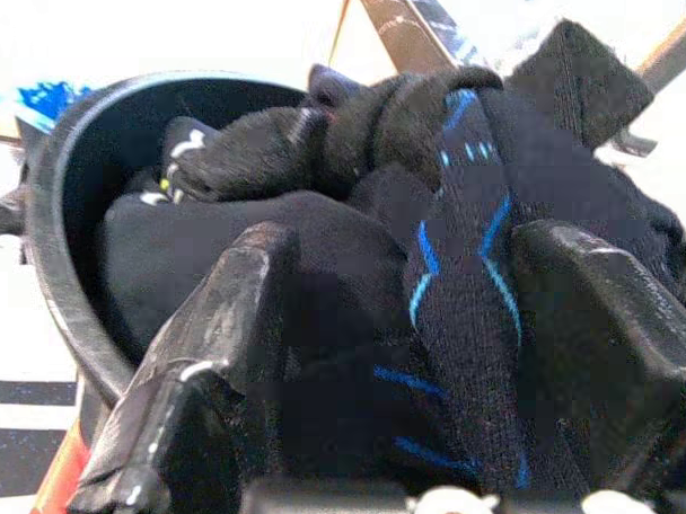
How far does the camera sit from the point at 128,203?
0.17 metres

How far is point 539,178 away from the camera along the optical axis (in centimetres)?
10.9

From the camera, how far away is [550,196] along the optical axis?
10.6cm

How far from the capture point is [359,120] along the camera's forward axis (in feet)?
0.52

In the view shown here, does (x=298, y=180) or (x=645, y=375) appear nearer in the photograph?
(x=645, y=375)

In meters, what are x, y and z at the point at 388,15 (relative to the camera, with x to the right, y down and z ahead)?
(0.093, -0.494, 0.922)

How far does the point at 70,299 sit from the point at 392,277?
0.333ft

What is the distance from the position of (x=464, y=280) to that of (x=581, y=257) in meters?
0.03

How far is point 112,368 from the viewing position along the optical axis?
0.407ft

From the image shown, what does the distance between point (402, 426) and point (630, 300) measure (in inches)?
1.92

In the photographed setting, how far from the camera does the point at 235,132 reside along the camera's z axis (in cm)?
17.9

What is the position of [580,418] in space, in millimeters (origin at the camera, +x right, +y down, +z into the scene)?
(39, 26, 76)

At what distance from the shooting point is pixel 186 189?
0.18m

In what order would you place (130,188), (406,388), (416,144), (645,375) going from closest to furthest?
(645,375)
(406,388)
(416,144)
(130,188)

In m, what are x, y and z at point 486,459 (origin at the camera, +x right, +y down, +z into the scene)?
(0.026, 0.036, 0.083)

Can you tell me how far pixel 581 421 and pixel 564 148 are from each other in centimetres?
7.3

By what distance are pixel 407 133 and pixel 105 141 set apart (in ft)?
0.45

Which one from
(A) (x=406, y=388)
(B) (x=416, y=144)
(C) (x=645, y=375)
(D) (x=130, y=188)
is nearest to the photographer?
(C) (x=645, y=375)

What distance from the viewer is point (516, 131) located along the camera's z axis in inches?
5.07

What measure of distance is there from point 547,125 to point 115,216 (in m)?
0.15

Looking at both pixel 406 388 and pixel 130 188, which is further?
pixel 130 188

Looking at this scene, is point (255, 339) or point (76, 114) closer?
point (255, 339)

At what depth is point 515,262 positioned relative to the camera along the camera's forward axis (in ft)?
0.32
